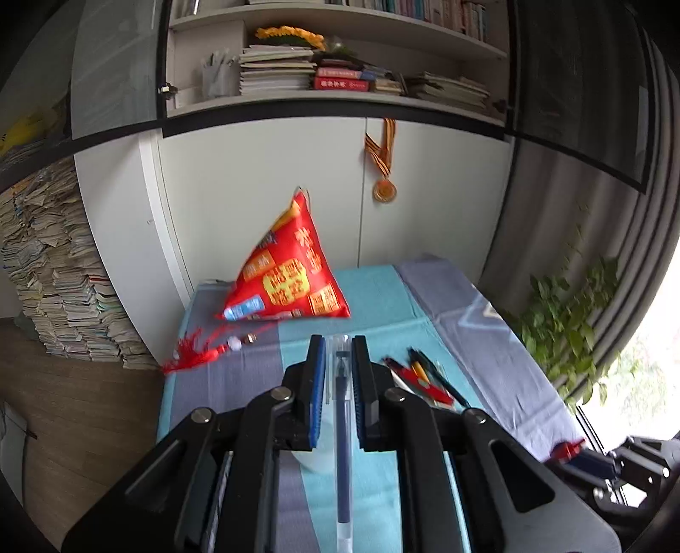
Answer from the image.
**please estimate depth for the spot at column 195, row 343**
36.3 cm

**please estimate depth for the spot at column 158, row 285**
59.8 cm

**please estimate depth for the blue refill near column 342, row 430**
11.0 cm

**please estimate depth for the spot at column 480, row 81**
65.0 cm

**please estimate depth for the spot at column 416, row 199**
71.2 cm

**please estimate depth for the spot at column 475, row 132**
63.5 cm

